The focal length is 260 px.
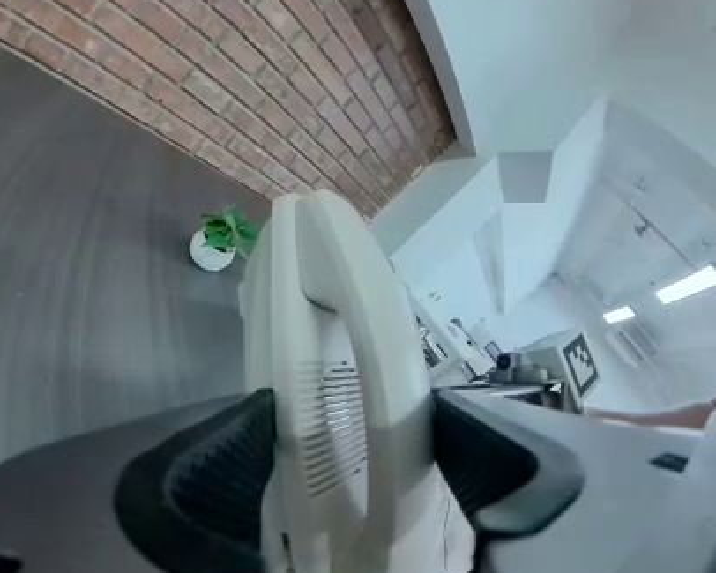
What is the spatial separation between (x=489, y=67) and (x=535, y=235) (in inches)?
74.47

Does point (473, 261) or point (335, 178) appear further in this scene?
point (473, 261)

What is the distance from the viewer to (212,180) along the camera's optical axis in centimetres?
55.4

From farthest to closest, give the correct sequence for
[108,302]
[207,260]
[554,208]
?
[554,208] > [207,260] > [108,302]

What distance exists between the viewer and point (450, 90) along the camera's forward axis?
26.84 inches

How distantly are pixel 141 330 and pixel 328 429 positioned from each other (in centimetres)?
22.9

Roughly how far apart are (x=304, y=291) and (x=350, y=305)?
0.021 m

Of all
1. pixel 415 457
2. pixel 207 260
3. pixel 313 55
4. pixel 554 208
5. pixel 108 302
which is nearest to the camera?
pixel 415 457

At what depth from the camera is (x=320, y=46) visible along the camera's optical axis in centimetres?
50.2

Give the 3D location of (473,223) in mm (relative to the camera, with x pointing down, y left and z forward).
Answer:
(-295, -552, 1184)

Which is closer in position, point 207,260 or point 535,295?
point 207,260

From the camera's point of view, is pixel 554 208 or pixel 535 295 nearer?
pixel 554 208

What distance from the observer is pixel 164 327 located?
23.8 centimetres

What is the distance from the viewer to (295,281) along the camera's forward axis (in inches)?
3.85

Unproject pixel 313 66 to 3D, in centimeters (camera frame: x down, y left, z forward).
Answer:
(-55.6, 11.2, 53.5)

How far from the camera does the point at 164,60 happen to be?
0.361 m

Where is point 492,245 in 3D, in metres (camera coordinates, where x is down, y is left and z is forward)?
(-0.303, -1.058, 1.939)

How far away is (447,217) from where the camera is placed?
40.86 inches

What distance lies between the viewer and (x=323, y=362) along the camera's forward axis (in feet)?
0.320

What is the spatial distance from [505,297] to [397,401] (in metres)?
3.883

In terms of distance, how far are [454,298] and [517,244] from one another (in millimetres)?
841

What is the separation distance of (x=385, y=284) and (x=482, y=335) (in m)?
3.915

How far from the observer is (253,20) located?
38.7 centimetres
